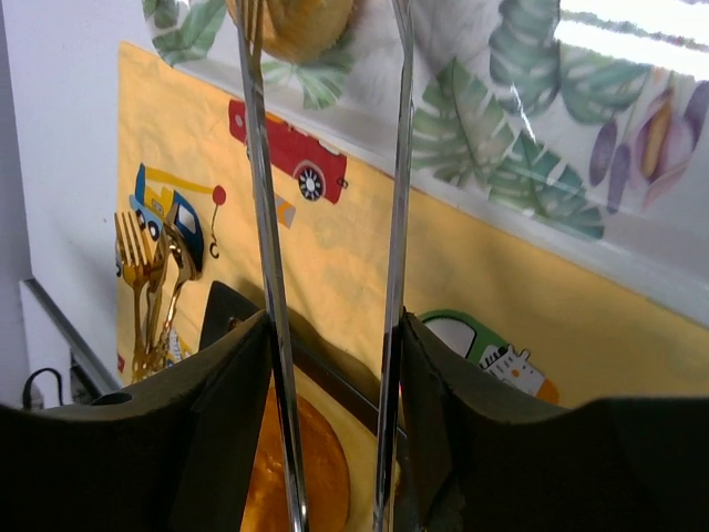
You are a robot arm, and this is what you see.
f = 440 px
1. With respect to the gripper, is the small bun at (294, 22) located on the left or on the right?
left
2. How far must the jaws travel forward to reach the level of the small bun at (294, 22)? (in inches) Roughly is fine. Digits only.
5
